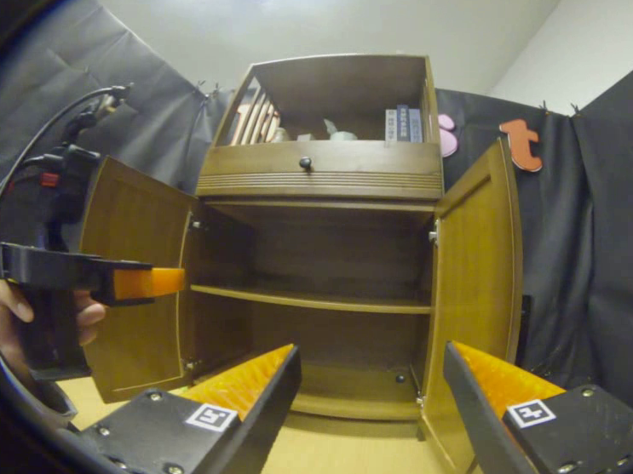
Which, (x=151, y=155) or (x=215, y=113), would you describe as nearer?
(x=151, y=155)

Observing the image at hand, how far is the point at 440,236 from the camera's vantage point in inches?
17.97

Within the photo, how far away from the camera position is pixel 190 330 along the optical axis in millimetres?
568

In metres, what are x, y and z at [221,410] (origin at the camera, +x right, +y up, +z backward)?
(-0.038, -0.069, -0.075)

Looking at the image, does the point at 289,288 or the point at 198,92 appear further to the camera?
the point at 198,92

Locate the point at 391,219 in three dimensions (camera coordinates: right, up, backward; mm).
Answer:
(178, 46, -631)

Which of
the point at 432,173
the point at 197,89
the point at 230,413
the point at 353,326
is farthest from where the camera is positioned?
the point at 197,89

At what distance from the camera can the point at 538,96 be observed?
1160 millimetres

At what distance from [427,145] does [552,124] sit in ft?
3.102

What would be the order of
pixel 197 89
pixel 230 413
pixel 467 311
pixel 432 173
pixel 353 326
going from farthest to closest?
pixel 197 89 → pixel 353 326 → pixel 432 173 → pixel 467 311 → pixel 230 413

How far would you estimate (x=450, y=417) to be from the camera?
0.284 meters

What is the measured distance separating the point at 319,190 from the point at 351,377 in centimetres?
59.4

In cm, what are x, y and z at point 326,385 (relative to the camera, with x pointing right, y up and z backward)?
(0.8, -45.1, -63.9)

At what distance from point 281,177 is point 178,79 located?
3.067 feet

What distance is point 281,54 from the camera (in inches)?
79.99

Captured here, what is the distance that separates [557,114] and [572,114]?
0.536 feet

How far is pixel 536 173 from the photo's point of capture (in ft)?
2.636

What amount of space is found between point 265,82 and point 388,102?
1.548 feet

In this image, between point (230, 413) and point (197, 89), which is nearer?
point (230, 413)

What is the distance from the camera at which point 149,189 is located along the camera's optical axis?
461mm

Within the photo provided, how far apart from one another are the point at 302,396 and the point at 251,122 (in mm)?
944

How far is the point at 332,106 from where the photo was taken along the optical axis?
3.190ft

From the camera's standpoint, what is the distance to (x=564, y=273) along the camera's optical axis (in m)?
0.682
